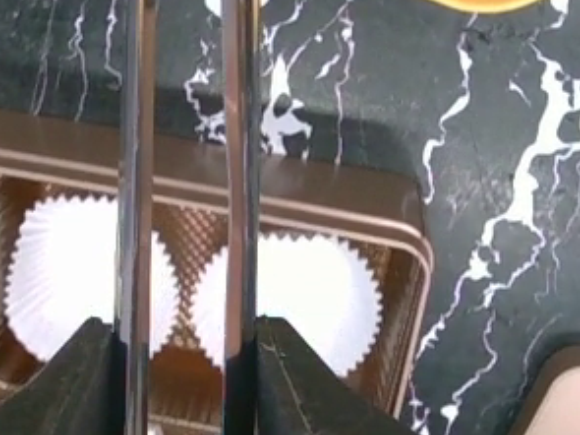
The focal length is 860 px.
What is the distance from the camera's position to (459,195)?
341 millimetres

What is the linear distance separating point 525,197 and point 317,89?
9.0 centimetres

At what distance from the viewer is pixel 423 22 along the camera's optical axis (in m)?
0.32

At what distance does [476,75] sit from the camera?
0.32m

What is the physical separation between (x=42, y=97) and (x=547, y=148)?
0.20 meters

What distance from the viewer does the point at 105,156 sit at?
30.5 centimetres

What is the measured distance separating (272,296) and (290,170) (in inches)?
1.91

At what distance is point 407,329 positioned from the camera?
0.998ft

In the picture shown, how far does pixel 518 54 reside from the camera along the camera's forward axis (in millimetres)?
318

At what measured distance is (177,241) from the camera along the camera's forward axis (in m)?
0.33

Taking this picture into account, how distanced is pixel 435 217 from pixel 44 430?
268 mm

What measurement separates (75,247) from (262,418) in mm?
223

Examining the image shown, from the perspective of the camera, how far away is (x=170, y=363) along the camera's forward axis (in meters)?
0.35

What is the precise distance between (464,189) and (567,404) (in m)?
0.10

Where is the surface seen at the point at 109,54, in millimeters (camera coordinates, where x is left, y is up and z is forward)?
(71, 64, 328)

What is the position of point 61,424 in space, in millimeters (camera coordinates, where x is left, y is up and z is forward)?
(26, -23, 93)

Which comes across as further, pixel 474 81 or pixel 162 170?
pixel 474 81

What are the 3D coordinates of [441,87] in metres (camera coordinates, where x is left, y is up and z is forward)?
(-0.055, 0.048, 0.325)

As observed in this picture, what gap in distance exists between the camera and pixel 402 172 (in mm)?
339
